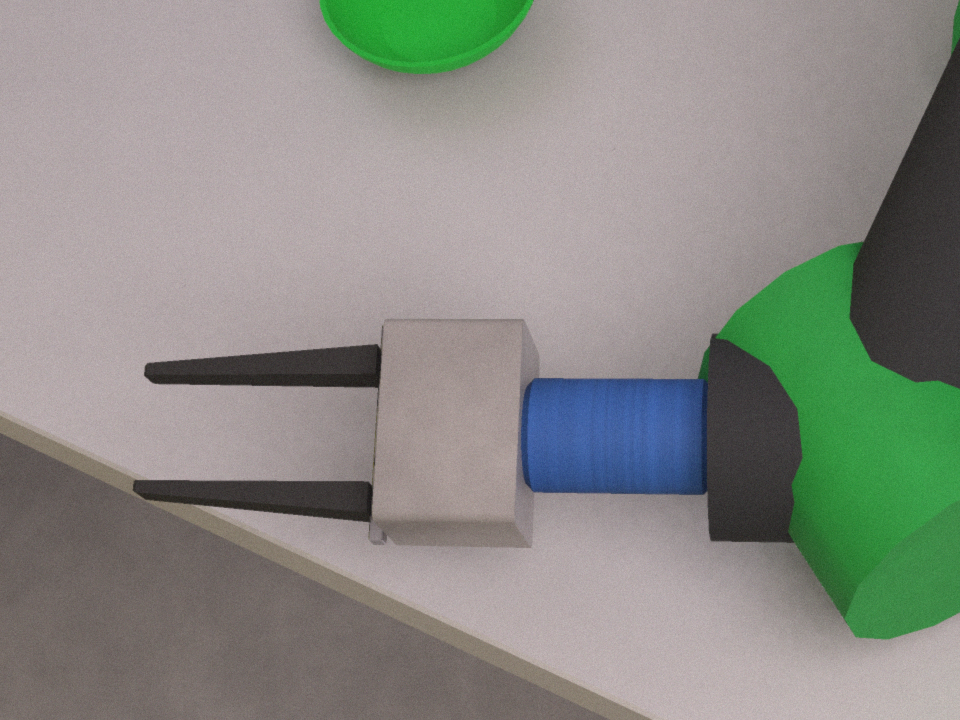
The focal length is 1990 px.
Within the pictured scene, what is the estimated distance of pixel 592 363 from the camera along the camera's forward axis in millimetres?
926

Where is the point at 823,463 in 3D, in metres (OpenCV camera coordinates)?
(0.130, 0.039, 0.753)

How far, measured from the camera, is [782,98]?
990 millimetres

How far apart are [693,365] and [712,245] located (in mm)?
67

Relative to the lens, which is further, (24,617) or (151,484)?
(24,617)

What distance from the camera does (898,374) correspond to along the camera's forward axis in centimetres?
75.1

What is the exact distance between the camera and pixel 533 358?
2.747 feet

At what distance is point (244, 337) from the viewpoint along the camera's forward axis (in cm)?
96.3

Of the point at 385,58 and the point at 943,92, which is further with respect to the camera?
the point at 385,58

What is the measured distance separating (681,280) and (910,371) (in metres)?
0.21

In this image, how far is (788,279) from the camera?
78.0cm

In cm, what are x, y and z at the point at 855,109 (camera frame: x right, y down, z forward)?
(18.5, -12.3, 97.9)

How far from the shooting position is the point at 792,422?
76.3 cm

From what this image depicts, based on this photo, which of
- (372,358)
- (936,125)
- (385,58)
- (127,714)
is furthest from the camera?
(127,714)

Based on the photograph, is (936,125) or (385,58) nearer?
(936,125)

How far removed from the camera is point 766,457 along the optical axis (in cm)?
76.4

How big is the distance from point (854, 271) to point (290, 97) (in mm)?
372

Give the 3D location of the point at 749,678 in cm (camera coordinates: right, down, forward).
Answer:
(11.3, 13.4, 83.5)

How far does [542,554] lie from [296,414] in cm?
14.1

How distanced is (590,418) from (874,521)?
4.85 inches

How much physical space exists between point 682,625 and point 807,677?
0.188 ft

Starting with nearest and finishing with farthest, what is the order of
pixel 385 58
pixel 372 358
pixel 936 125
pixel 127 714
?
pixel 936 125 < pixel 372 358 < pixel 385 58 < pixel 127 714

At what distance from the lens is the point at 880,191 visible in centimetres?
95.2
